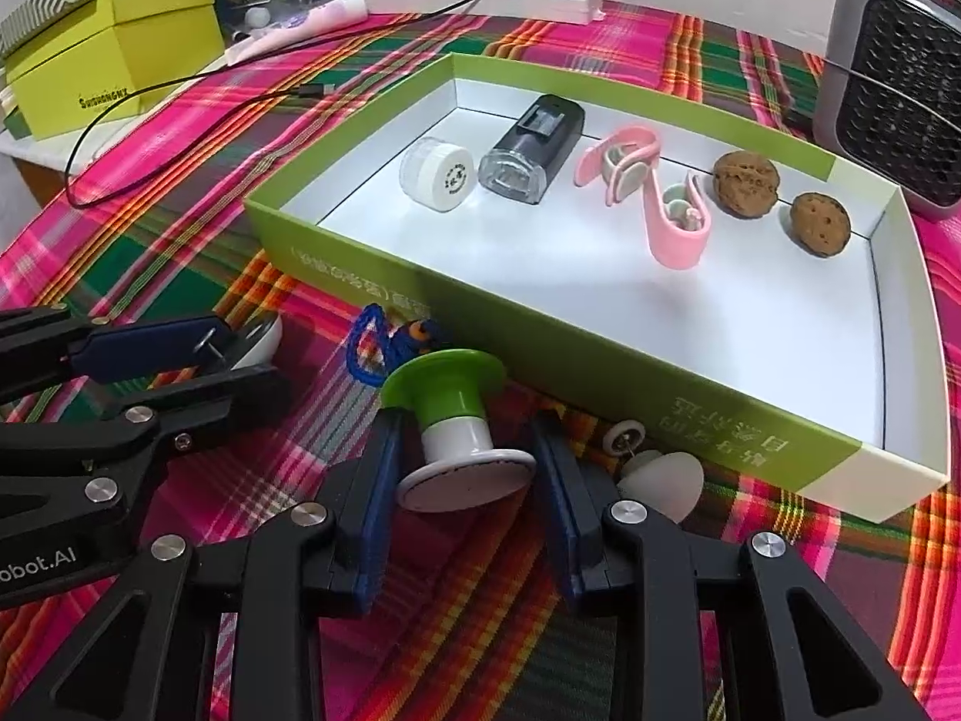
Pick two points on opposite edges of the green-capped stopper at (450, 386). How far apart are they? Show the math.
Physical size ≈ 3.2 cm
Endpoints: (381, 400), (505, 375)
Size in pixels = √((505 − 381)² + (400 − 375)²) = 126 px
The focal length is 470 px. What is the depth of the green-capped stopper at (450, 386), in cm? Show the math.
Distance from the camera = focal length × physical size / size in pixels = 470 × 3.2 / 126 = 11.9 cm
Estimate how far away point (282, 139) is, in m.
0.26
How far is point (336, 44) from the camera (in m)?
0.37
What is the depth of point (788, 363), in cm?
13.2
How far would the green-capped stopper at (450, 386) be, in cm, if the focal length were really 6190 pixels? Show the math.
Distance from the camera = focal length × physical size / size in pixels = 6190 × 3.2 / 126 = 157.2 cm
